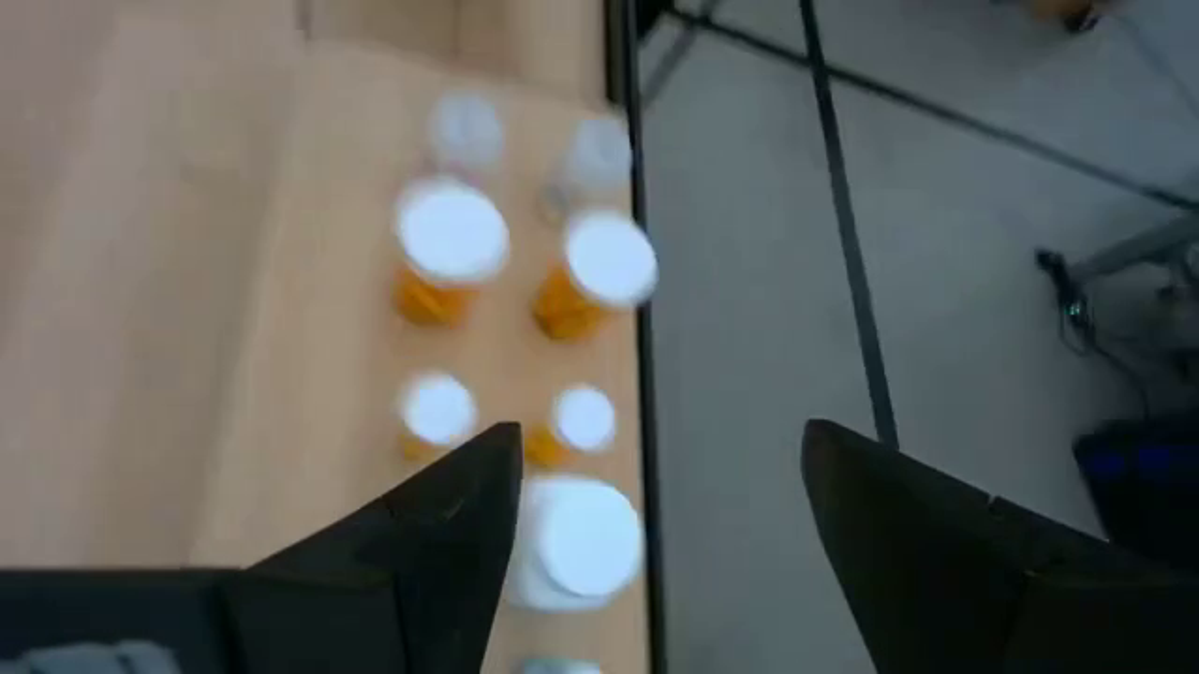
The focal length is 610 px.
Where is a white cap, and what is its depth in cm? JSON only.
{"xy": [452, 231], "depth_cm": 24.7}
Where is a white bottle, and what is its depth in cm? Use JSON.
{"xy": [576, 551], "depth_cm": 20.7}
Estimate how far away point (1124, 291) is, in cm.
222.6
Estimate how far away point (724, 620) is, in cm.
125.1
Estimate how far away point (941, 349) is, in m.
1.781
